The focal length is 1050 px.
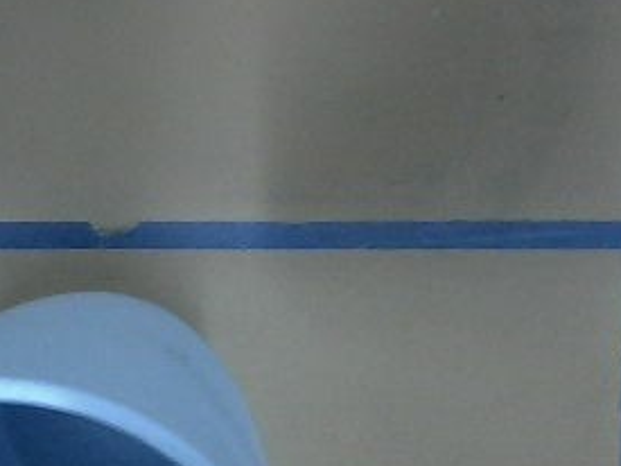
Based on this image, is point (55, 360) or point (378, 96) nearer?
point (55, 360)

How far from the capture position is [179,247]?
362mm

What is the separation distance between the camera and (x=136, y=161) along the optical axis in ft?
1.172

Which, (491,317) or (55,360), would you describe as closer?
(55,360)

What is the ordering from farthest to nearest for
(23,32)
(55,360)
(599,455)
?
1. (599,455)
2. (23,32)
3. (55,360)

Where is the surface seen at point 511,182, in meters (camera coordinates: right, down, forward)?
(0.068, -0.017, 0.366)

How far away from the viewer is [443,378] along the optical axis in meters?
0.374

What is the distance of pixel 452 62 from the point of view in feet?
1.178

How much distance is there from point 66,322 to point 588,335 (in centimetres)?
20.1

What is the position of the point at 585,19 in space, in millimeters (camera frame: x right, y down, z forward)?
(91, -71, 360)

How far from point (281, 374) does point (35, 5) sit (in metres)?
0.153

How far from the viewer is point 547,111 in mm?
363

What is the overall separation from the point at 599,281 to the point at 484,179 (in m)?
0.053

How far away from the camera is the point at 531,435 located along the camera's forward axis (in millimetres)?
378

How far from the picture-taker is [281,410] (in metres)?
0.371

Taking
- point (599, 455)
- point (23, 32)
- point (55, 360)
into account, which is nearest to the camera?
point (55, 360)

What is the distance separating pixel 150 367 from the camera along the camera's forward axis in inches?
8.10

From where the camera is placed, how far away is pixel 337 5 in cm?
35.4

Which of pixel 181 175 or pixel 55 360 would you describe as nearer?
pixel 55 360

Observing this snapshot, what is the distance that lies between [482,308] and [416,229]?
3.6cm

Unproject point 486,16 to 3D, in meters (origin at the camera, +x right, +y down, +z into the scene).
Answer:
(0.058, -0.072, 0.358)

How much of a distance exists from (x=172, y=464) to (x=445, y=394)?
14.0 cm

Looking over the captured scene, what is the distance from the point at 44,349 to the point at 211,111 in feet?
0.604
